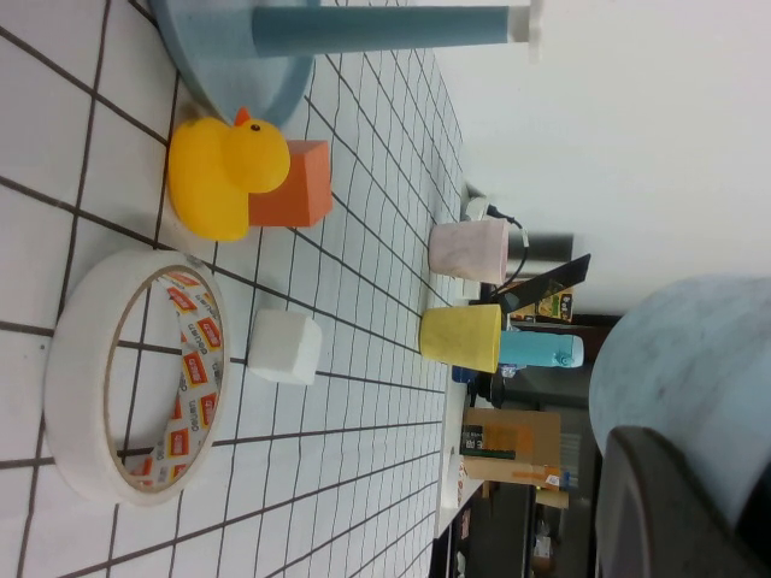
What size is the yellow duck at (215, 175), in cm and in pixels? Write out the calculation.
True size ≈ 5.1 cm
Opposite edges: (183, 222), (255, 119)
Size in the image = √((255 - 183)² + (222 - 119)²) = 126 px
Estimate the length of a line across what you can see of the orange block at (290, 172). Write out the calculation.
True size ≈ 4.2 cm
Opposite edges: (290, 141), (290, 225)
Size in the image = 225 - 141 = 84 px
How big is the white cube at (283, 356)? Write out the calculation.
True size ≈ 3.7 cm
Opposite edges: (280, 382), (289, 311)
Size in the image = √((289 - 280)² + (382 - 311)²) = 72 px
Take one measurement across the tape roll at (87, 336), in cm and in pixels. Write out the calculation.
True size ≈ 8.6 cm
Opposite edges: (125, 501), (147, 252)
Size in the image = √((147 - 125)² + (501 - 252)²) = 250 px
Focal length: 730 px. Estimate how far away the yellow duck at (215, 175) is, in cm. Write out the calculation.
Distance from the camera = focal length × true size / size in the image = 730 × 5.1 / 126 = 29.5 cm
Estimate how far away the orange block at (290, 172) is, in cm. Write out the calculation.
Distance from the camera = focal length × true size / size in the image = 730 × 4.2 / 84 = 36.5 cm
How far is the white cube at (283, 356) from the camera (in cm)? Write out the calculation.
Distance from the camera = focal length × true size / size in the image = 730 × 3.7 / 72 = 37.5 cm
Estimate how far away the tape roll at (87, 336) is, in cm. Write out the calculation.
Distance from the camera = focal length × true size / size in the image = 730 × 8.6 / 250 = 25.1 cm
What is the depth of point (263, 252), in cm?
39.2
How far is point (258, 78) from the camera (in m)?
0.374
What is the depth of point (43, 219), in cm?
22.9
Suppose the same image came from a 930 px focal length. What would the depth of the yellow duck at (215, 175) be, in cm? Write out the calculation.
Distance from the camera = focal length × true size / size in the image = 930 × 5.1 / 126 = 37.6 cm
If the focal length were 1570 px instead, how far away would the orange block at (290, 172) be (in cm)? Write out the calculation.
Distance from the camera = focal length × true size / size in the image = 1570 × 4.2 / 84 = 78.5 cm
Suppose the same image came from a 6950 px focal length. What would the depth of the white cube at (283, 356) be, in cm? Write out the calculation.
Distance from the camera = focal length × true size / size in the image = 6950 × 3.7 / 72 = 357.2 cm
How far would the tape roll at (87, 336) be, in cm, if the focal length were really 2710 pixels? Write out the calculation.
Distance from the camera = focal length × true size / size in the image = 2710 × 8.6 / 250 = 93.2 cm
